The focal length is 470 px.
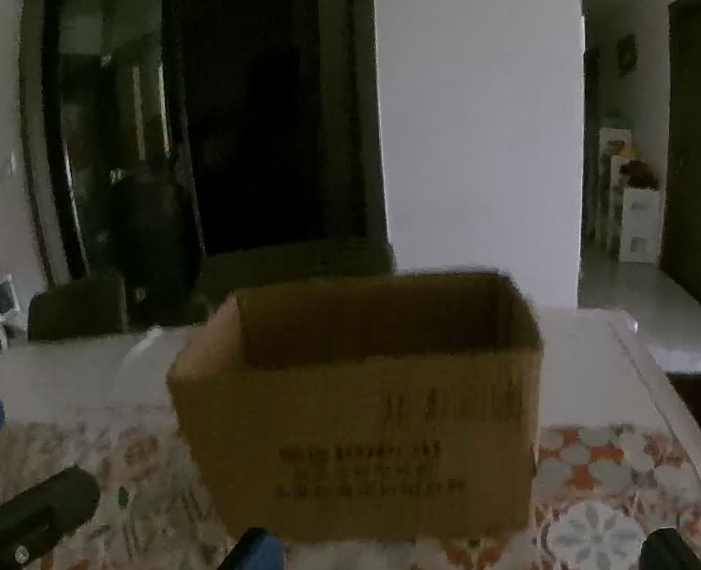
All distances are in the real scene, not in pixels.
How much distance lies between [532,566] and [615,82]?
4538 millimetres

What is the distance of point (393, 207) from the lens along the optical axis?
1424 millimetres

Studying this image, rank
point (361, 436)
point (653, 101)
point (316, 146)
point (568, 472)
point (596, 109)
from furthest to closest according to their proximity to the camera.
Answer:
point (596, 109) → point (653, 101) → point (316, 146) → point (568, 472) → point (361, 436)

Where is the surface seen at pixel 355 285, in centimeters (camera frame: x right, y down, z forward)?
(0.4, 0.1, 38.7)

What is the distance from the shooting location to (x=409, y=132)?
4.393ft

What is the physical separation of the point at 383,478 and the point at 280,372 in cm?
9.5

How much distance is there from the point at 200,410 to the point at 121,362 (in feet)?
1.780

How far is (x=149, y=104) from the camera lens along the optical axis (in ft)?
5.314

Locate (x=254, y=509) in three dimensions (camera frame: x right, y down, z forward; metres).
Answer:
(-0.075, 0.152, 0.303)

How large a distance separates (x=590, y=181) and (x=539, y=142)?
8.849 feet

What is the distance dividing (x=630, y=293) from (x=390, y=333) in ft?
9.090

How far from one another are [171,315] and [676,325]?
2490 mm

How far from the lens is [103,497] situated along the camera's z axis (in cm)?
39.9

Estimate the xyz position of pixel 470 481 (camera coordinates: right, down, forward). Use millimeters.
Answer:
(73, 123, 269)

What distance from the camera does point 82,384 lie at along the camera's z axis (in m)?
0.678

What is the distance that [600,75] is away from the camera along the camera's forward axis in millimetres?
3631

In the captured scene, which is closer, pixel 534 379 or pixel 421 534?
pixel 534 379

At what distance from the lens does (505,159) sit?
1306mm

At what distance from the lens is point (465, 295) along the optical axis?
0.375 m

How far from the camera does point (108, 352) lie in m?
0.789

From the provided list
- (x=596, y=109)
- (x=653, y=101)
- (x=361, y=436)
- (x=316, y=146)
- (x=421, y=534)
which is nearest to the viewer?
(x=361, y=436)

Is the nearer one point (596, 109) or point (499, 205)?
point (499, 205)

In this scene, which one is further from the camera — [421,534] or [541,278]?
[541,278]
